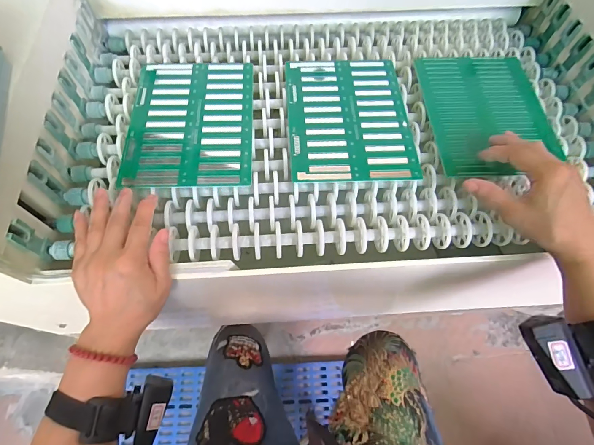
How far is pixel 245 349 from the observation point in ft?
2.111

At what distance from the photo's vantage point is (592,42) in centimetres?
47.9

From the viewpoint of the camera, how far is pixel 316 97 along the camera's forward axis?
1.524ft

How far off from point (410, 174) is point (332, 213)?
0.107 m

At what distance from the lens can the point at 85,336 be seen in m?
0.321

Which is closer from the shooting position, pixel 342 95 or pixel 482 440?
pixel 342 95

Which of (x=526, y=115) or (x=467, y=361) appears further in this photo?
(x=467, y=361)

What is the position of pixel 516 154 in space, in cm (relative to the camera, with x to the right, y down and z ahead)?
(22.3, -7.0, 35.5)

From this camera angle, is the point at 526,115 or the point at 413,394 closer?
the point at 526,115

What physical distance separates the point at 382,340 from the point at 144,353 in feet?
3.103

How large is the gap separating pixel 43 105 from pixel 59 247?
0.162 m

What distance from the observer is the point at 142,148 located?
410 mm

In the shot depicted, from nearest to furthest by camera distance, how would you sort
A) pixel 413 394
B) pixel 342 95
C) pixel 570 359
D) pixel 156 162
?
pixel 570 359
pixel 156 162
pixel 342 95
pixel 413 394

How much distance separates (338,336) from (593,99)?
3.274 feet

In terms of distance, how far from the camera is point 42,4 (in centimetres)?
38.0

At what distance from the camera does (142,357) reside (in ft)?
4.032

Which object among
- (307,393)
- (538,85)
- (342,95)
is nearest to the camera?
(342,95)

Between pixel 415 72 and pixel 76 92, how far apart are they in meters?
0.474

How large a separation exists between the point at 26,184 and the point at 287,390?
3.323 feet

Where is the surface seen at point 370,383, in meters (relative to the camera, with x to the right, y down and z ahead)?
(0.124, 0.276, 0.586)

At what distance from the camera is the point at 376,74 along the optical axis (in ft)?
1.606

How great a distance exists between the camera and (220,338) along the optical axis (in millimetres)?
677

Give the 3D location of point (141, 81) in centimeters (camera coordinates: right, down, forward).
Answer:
(-21.7, -19.6, 46.3)
